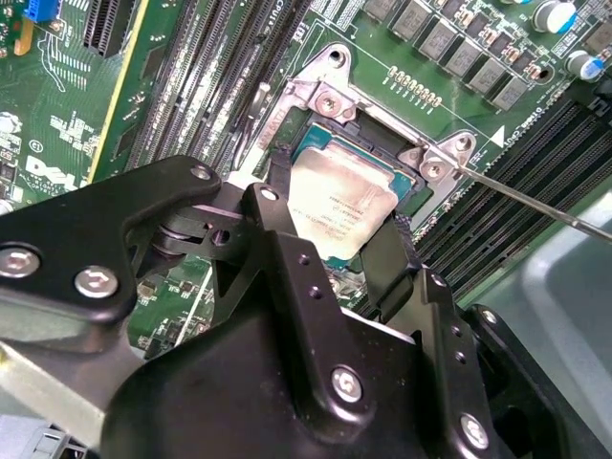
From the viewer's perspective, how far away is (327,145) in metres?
0.135

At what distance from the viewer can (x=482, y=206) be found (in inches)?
6.08

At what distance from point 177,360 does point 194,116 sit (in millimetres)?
99

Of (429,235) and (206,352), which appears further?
(429,235)

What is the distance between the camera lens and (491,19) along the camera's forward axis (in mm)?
116

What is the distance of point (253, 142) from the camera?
0.141m

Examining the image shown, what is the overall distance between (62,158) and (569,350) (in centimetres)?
20.7

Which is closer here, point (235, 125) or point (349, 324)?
point (349, 324)

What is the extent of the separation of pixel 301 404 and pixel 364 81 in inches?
4.13

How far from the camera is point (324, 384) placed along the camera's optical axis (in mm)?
60

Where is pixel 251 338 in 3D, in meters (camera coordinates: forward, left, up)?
(0.069, 0.010, -0.020)

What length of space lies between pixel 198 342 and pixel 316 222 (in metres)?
0.088

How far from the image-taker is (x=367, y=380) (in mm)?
65

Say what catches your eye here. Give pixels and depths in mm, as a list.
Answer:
- cpu (341,191): 140 mm

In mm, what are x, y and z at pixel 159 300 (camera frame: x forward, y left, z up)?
(194, 75, -38)

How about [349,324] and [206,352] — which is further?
[349,324]

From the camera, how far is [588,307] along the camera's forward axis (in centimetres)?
14.0

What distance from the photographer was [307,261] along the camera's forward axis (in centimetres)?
8.5
